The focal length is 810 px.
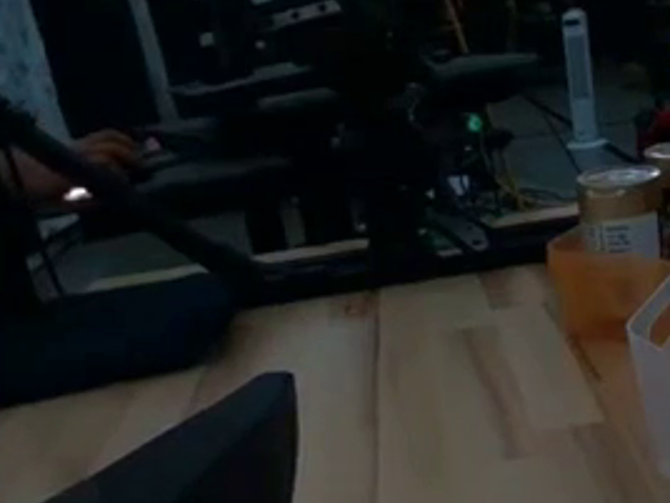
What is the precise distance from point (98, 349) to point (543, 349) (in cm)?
34.5

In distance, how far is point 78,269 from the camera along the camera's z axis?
1.017 metres

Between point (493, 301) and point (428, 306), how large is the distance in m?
0.056

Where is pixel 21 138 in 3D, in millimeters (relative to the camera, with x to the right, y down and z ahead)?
(-271, -98, 760)

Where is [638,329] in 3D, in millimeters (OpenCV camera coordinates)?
(153, 39, 394)

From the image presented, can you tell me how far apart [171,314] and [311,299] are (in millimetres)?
136

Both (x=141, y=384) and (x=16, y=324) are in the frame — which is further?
(x=16, y=324)

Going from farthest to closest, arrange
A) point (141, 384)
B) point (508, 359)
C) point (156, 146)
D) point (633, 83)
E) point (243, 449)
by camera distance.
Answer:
1. point (633, 83)
2. point (156, 146)
3. point (141, 384)
4. point (508, 359)
5. point (243, 449)

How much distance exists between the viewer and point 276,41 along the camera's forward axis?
0.607 meters

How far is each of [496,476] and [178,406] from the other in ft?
0.853

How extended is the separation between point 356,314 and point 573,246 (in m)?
0.208

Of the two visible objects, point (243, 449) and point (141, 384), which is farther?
point (141, 384)

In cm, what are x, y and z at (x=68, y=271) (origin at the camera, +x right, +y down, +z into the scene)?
(-30.3, 2.4, 99.2)

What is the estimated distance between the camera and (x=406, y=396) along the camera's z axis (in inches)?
21.27

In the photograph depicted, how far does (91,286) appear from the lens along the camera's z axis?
0.934 metres

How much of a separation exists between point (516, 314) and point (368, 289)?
6.64 inches

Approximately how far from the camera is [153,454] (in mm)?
83

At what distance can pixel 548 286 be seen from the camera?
68.6 cm

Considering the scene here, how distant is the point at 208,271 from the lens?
0.785 meters

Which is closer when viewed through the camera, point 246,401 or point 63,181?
point 246,401

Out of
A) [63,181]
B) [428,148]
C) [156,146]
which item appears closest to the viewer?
[428,148]

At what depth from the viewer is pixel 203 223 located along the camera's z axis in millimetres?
1219

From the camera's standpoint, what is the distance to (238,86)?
1253mm
